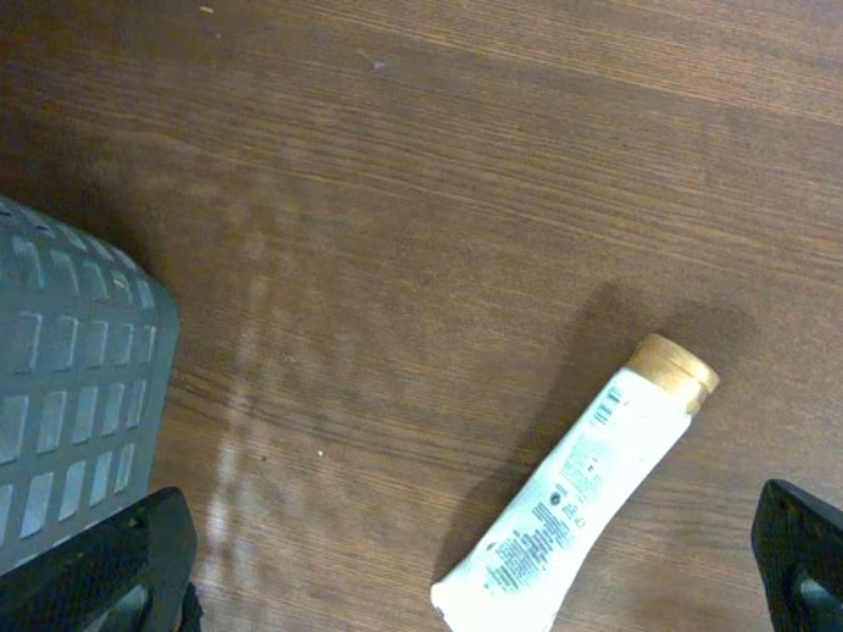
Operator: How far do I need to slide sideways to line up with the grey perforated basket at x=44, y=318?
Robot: About 17.9 cm left, I think.
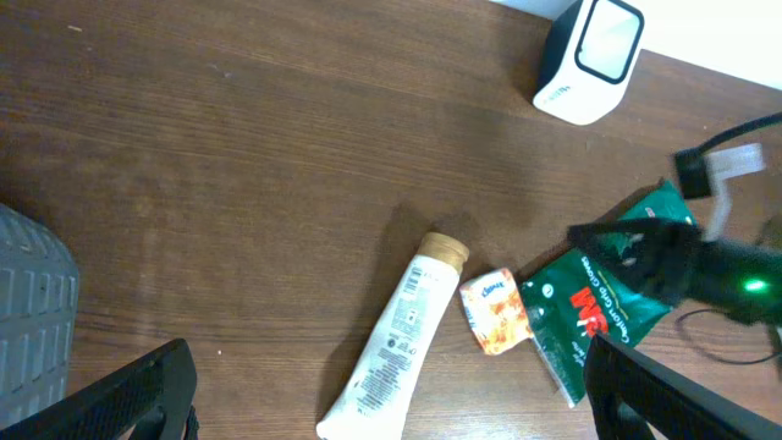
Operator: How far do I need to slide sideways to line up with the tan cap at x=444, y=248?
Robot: About 4.9 cm right, I think.
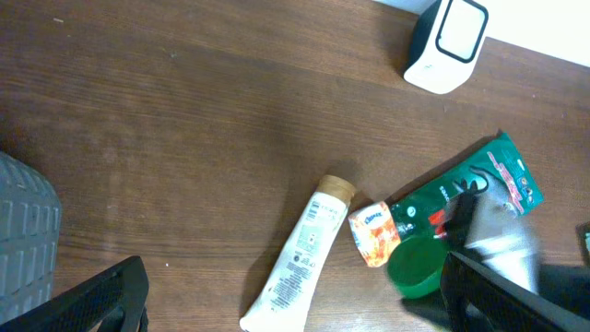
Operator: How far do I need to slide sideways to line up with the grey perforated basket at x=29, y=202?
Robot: About 19.9 cm left, I think.
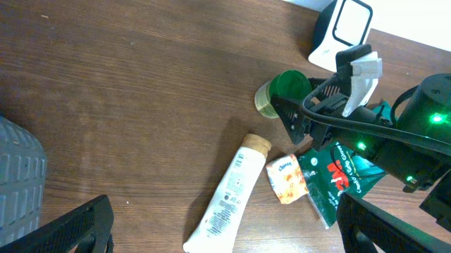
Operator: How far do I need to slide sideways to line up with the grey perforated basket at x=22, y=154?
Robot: About 19.9 cm left, I think.
